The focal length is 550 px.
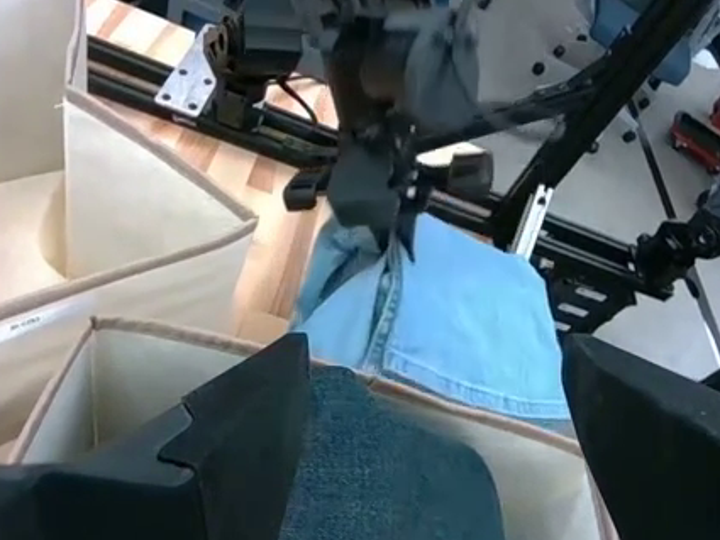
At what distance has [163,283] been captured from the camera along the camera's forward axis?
12.66 inches

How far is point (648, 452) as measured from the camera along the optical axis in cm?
7.5

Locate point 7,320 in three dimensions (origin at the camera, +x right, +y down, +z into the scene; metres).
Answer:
(-0.164, 0.024, 0.262)

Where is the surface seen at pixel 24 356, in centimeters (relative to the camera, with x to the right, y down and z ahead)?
(-17.3, 4.5, 29.0)

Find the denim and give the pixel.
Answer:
(431,305)

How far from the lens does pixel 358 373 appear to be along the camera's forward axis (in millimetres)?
269

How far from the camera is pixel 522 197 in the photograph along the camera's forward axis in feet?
2.112

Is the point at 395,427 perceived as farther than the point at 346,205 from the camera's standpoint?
No

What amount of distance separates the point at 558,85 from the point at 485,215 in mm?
184

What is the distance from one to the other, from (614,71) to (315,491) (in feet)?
1.584

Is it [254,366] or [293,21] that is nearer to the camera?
[254,366]

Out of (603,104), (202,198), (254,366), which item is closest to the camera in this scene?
(254,366)

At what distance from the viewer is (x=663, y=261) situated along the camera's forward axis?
0.696 m

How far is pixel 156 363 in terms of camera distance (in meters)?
0.306

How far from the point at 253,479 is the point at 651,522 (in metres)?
0.056

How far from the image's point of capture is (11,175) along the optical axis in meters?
0.521

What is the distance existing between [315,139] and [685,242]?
1.604ft

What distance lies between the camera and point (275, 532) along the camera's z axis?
87mm
